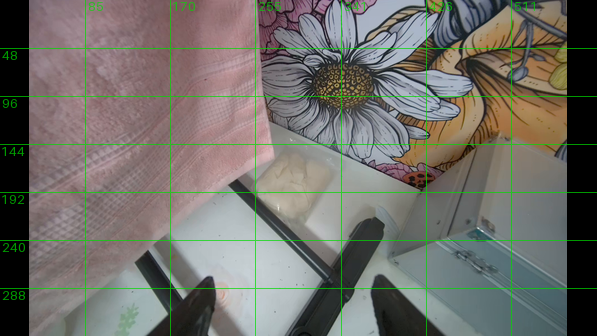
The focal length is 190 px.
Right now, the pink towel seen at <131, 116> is 15 centimetres from the gripper tips.
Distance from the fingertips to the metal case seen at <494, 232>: 20 centimetres.
